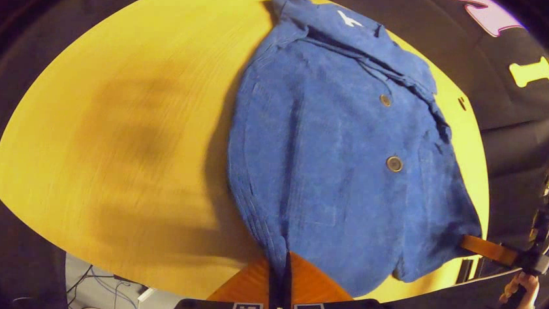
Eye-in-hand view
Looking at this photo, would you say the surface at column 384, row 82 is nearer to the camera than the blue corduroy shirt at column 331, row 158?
Nope.
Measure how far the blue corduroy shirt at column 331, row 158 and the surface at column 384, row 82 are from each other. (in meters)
I'd say 0.190 m.
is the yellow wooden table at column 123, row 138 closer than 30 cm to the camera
Yep.
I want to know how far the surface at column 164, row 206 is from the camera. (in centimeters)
15.7 cm or so.
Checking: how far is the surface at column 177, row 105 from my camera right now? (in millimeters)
Approximately 187 mm.
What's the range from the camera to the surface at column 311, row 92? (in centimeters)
Around 23.8 cm.
